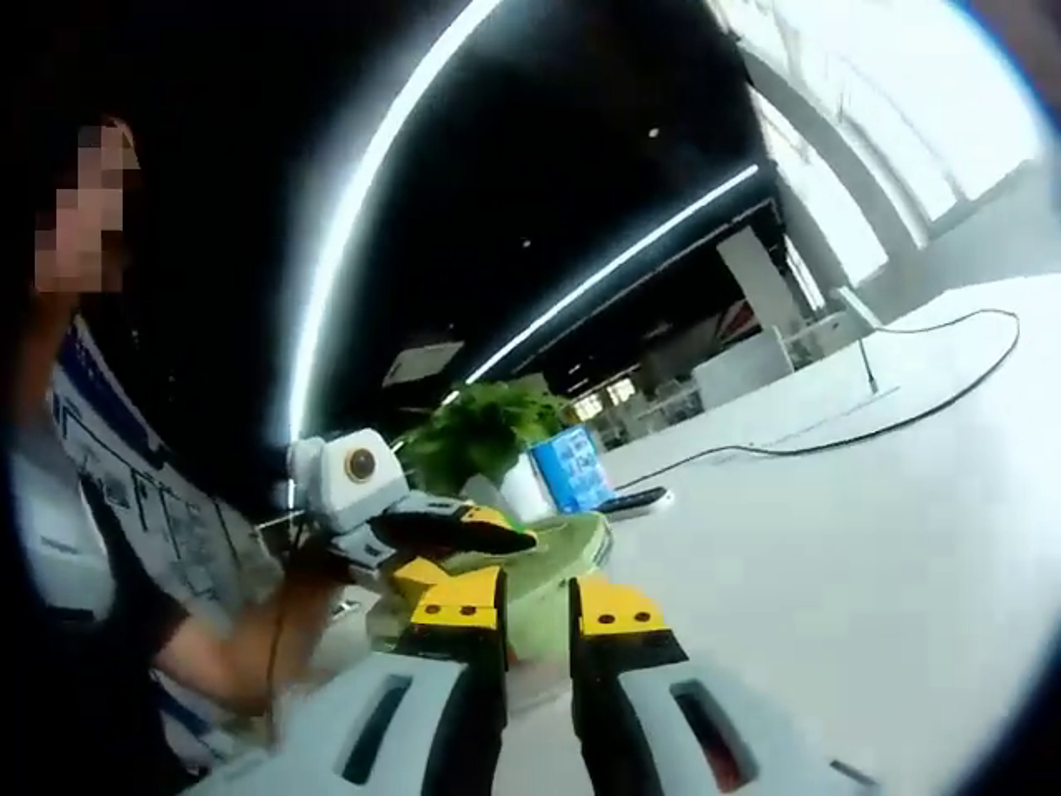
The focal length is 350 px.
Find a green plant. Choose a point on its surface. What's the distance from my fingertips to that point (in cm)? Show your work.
Where the fingertips would meet: pixel (576, 551), depth ~ 12.8 cm
Green plant: pixel (476, 435), depth ~ 66.1 cm
Forward = object depth - fingertip depth = 66.1 - 12.8 = 53.3 cm
Right of the fingertips ~ -14.7 cm
Down from the fingertips ~ -0.3 cm
Total distance = sqrt(forward**2 + right**2 + down**2) = sqrt(53.3**2 + (-14.7)**2 + (-0.3)**2) = 55.3 cm
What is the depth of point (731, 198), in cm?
344.6
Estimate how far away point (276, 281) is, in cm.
195.2
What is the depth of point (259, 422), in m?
3.290
